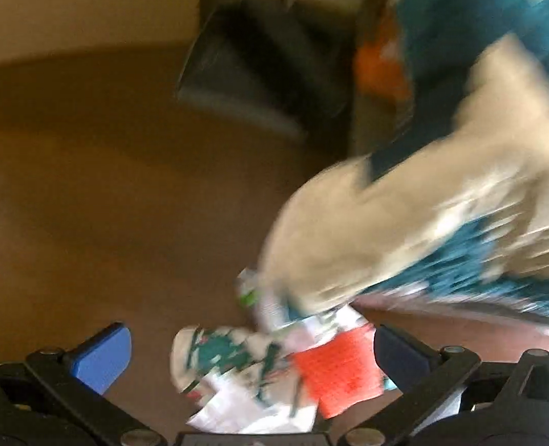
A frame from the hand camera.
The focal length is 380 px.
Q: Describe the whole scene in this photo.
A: A gripper with blue pads on its black fingers points at a brown surface with a small cluster of crumpled items, including a bright red-orange piece and a white and green patterned one. A blurry cream and teal fabric-like object extends in from the right, and dark and orange objects are out of focus at the top.
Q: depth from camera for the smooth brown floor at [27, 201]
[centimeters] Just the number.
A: 48.2
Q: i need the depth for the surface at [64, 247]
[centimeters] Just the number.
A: 46.7
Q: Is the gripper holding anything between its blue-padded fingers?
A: No, the gripper's fingers are spread apart and nothing is clamped between them.
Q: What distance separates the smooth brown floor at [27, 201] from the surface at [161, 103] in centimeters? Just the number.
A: 25.6
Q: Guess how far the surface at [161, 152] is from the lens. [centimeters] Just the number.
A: 53.6
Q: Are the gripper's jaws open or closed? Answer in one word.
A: Open
